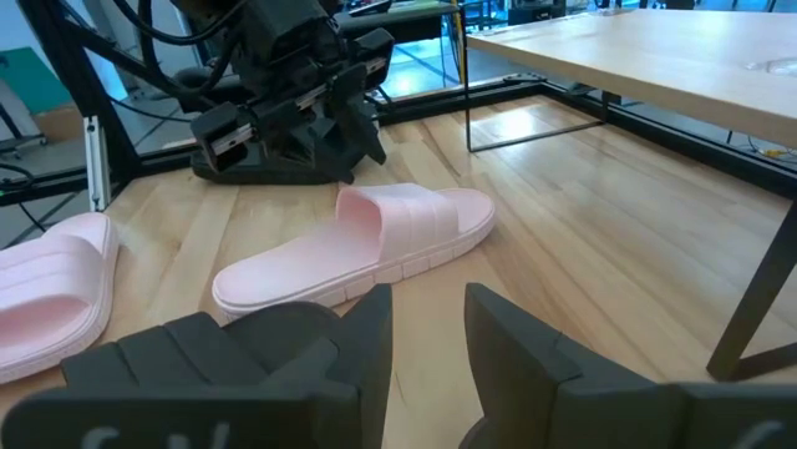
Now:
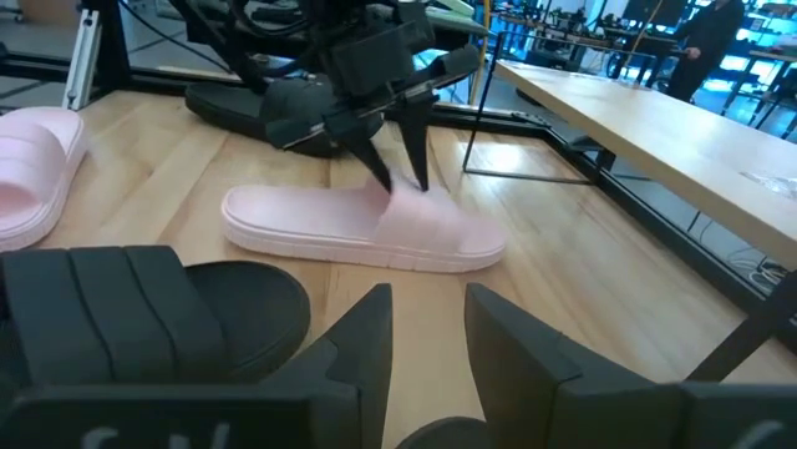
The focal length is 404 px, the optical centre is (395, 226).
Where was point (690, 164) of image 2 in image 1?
[686, 75]
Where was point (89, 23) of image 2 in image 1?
[92, 128]
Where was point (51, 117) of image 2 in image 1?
[82, 225]
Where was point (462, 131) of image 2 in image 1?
[459, 113]
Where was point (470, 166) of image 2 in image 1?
[475, 145]
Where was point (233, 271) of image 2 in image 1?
[265, 316]
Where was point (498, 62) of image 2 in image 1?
[469, 35]
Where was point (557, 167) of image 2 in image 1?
[563, 118]
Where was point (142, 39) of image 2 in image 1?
[147, 125]
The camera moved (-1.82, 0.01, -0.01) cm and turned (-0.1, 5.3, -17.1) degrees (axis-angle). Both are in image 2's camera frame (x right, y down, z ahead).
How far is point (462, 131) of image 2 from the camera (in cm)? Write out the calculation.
In image 1: (459, 113)
Lens distortion: small
Corrected for the turn = (459, 113) rotated by (0.1, -5.3, 17.1) degrees = (452, 132)
Shift in x = 452 - 462 = -10 px
Pixels from centre = 452 - 395 = 57 px
Depth = (focal length * move right - pixels from centre * move ahead) / shift = (404 * (-1.82) - 57 * (-0.01)) / (-10) = (-735.28 - (-0.57)) / (-10) = -734.71 / (-10) = 73.5 cm
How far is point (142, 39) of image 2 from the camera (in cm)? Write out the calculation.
In image 1: (147, 125)
Lens distortion: small
Corrected for the turn = (147, 125) rotated by (0.1, -5.3, 17.1) degrees = (137, 40)
Shift in x = 137 - 142 = -5 px, too small to triangulate
Depth by eye: about 67.0 cm
